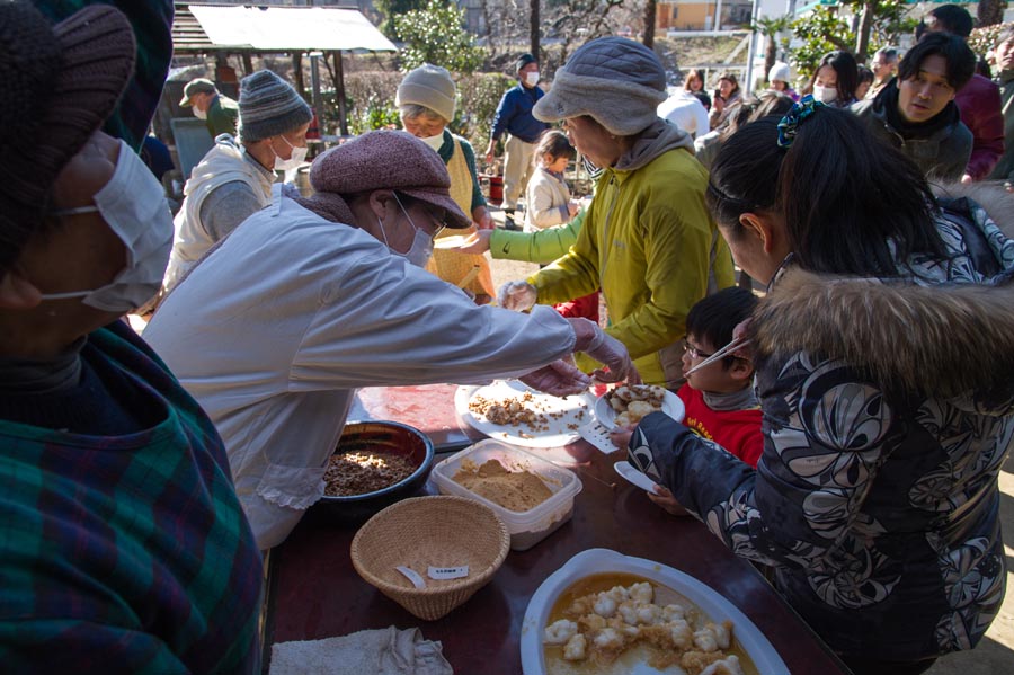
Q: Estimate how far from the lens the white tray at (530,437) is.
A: 58.8 inches.
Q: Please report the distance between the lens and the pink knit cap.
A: 47.6 inches.
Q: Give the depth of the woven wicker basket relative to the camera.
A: 44.0 inches.
